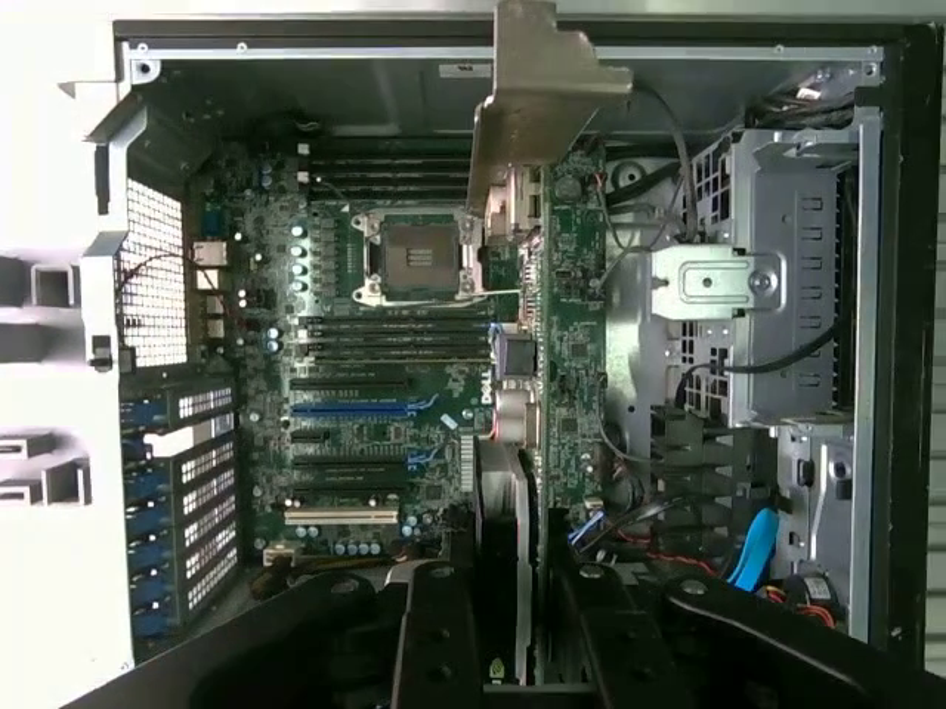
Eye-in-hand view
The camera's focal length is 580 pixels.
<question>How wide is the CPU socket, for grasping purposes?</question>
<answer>Roughly 8.5 cm.</answer>
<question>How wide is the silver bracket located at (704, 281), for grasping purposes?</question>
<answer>Roughly 4.6 cm.</answer>
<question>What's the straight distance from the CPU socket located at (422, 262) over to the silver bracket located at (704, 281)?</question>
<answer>Approximately 20.2 cm.</answer>
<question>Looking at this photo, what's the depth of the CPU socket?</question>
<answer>Depth: 44.4 cm.</answer>
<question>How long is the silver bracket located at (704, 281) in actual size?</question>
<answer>About 8.6 cm.</answer>
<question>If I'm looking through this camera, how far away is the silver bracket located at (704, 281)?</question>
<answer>Roughly 37.2 cm.</answer>
